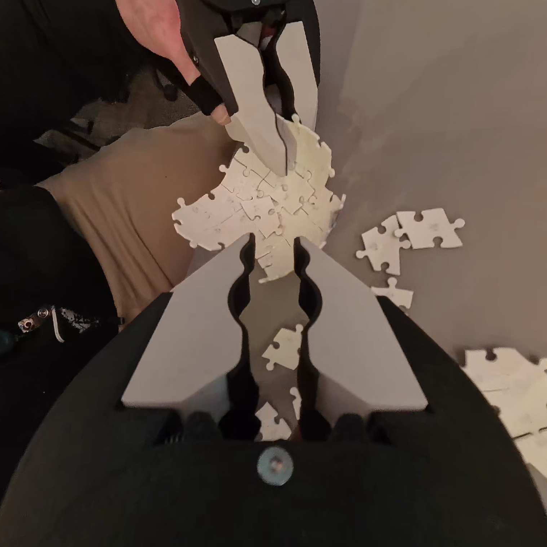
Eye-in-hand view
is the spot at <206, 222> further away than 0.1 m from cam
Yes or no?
yes

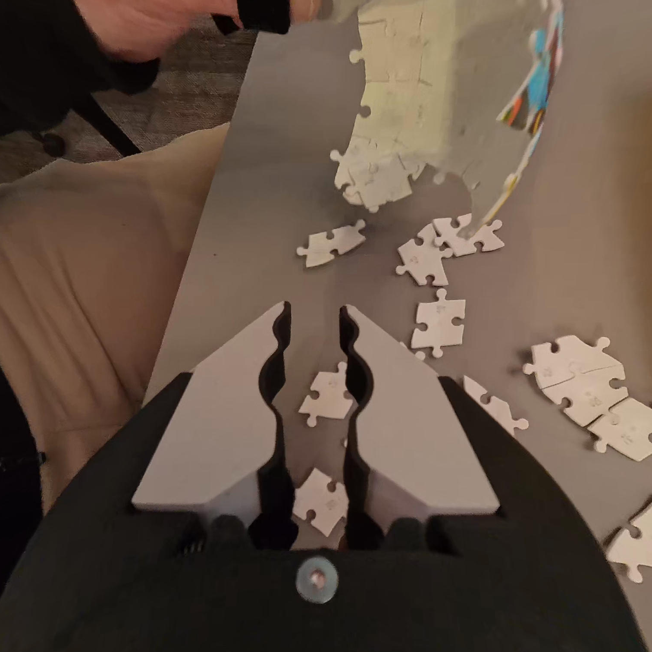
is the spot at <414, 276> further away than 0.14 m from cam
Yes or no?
yes

